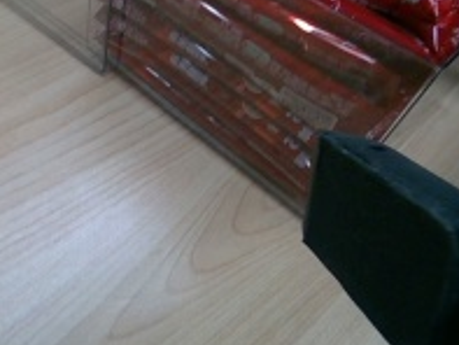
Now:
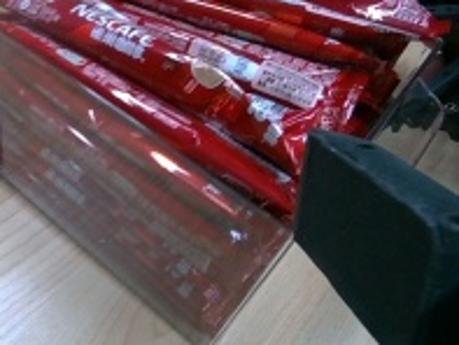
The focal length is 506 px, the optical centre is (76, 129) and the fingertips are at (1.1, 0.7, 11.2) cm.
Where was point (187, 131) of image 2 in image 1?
out of view
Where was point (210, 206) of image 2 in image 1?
[347, 60]
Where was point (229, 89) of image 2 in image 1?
out of view
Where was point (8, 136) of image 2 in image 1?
[134, 26]
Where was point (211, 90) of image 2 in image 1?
out of view
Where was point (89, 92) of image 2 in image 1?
out of view
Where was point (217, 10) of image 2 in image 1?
out of view
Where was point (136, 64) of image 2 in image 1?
out of view
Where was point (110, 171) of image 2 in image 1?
[244, 41]
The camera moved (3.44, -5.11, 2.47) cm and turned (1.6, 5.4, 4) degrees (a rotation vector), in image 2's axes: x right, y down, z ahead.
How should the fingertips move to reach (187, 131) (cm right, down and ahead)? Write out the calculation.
In image 1: out of view, so can't triangulate
Depth ≈ 17.3 cm
Right of the camera = (x - centre x) * depth / focal length = (187 - 76) * 17.3 / 506 = 3.8 cm
Down from the camera = (y - centre y) * depth / focal length = (131 - 129) * 17.3 / 506 = 0.1 cm
Offset = (right, down, depth) - fingertips = (3.8, 0.1, 17.3) - (1.1, 0.7, 11.2) = (2.7, -0.6, 6.1) cm
Between the fingers? no
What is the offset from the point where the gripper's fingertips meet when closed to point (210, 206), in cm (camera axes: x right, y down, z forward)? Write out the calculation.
In image 1: (347, 60)
Lens distortion: small
Corrected for the turn = (347, 60) rotated by (-1.6, -5.4, -4) degrees = (283, 61)
Parallax in y = 61 - 206 = -145 px
Pixels from centre = 61 - 129 = -68 px
Depth = (focal length * move down - pixels from centre * move ahead) / parallax = (506 * (-5.11) - (-68) * 2.47) / (-145) = (-2585.66 - (-167.96)) / (-145) = -2417.7 / (-145) = 16.7 cm
Right of the camera = (x - centre x) * depth / focal length = (210 - 76) * 16.7 / 506 = 4.4 cm
Down from the camera = (y - centre y) * depth / focal length = (206 - 129) * 16.7 / 506 = 2.5 cm
Offset = (right, down, depth) - fingertips = (4.4, 2.5, 16.7) - (1.1, 0.7, 11.2) = (3.3, 1.8, 5.5) cm
Between the fingers? no
